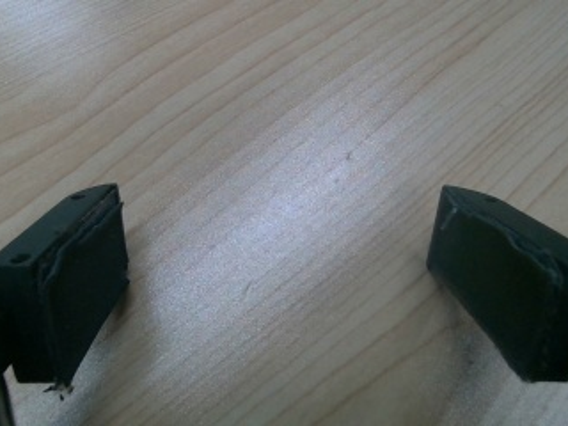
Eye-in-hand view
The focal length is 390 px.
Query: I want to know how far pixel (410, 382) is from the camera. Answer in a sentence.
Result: Pixel (410, 382) has a depth from the camera of 9.4 centimetres.
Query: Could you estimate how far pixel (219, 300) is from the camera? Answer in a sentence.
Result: Pixel (219, 300) appears at a camera distance of 9.8 centimetres.
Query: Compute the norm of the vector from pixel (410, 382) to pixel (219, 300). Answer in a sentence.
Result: The Euclidean distance from pixel (410, 382) to pixel (219, 300) measures 5.0 centimetres.
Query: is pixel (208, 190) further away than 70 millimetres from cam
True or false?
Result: true
